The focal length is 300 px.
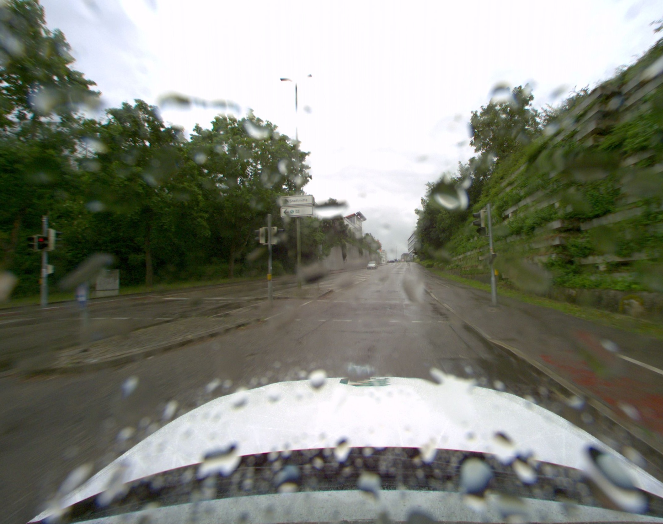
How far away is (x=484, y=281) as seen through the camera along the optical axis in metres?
16.4

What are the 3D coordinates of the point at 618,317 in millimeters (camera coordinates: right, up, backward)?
(6461, -1235, -6257)

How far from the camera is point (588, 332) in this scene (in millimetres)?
5421

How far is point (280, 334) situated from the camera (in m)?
6.73

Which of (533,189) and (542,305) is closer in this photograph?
(542,305)

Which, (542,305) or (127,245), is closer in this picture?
(542,305)

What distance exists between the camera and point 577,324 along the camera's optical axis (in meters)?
6.12

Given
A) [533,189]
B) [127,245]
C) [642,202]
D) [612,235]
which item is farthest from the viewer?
[127,245]

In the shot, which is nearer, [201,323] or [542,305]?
[201,323]

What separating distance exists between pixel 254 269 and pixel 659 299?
30730 mm

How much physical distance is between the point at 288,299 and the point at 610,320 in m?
10.7

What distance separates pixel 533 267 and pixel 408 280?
13.2 m

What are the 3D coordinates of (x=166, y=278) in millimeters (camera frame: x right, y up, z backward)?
(-13107, -1359, -25835)

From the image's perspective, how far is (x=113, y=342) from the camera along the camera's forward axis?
5.71 m

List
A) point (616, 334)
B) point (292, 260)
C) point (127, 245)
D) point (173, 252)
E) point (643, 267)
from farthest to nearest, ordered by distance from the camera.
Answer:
point (292, 260)
point (173, 252)
point (127, 245)
point (643, 267)
point (616, 334)

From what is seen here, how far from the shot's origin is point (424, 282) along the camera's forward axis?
20.1 m

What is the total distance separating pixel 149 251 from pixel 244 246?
8.86 metres

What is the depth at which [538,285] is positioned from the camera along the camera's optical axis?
34.8 ft

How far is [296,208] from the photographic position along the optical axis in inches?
548

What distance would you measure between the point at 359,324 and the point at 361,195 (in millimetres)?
7775

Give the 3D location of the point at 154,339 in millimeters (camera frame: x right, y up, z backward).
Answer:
(-3233, -1405, -5962)

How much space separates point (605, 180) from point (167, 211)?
22808 mm

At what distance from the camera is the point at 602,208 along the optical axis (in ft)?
28.3
